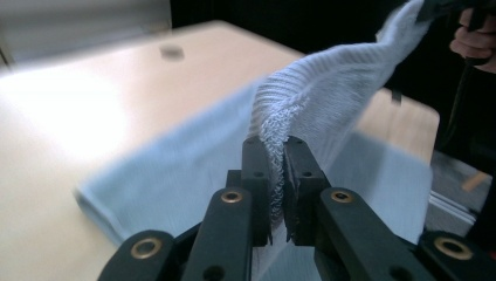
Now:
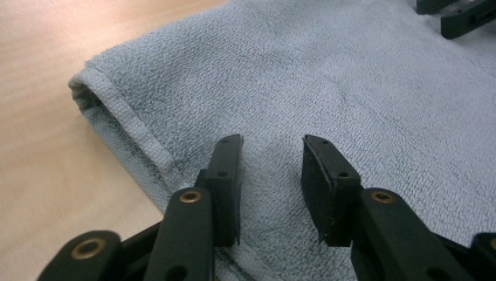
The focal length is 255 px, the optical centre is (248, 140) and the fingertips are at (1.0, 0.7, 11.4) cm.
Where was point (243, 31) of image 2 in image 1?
[159, 153]
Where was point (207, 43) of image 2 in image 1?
[139, 165]
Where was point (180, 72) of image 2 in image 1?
[125, 183]
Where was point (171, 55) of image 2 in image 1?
[120, 175]
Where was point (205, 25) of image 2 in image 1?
[137, 155]
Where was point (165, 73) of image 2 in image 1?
[117, 185]
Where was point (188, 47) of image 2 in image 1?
[129, 169]
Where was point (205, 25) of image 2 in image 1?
[137, 155]
